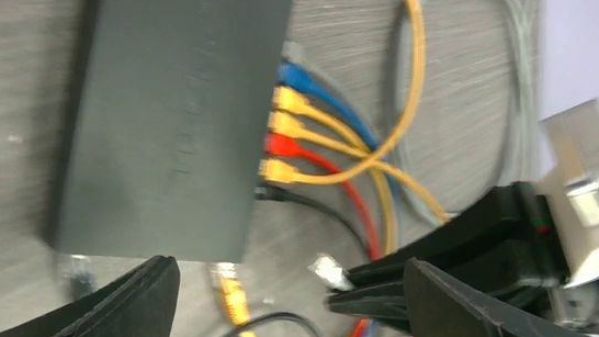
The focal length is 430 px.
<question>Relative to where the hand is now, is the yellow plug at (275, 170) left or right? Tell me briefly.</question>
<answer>left</answer>
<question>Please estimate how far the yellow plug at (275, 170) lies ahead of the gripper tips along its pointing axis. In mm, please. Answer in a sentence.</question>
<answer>It's 105 millimeters.</answer>
